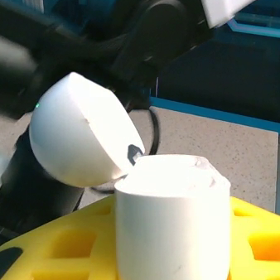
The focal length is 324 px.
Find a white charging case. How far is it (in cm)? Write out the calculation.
Location: (169, 221)
Opposite edges: (116, 225), (230, 225)
Size in pixels = 230 - 116 = 114 px
Physical size ≈ 1.9 cm
Distance from the camera = focal length · physical size / size in pixels = 324 · 1.9 / 114 = 5.4 cm
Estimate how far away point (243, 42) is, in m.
0.744
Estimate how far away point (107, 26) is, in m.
0.190
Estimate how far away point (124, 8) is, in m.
0.185
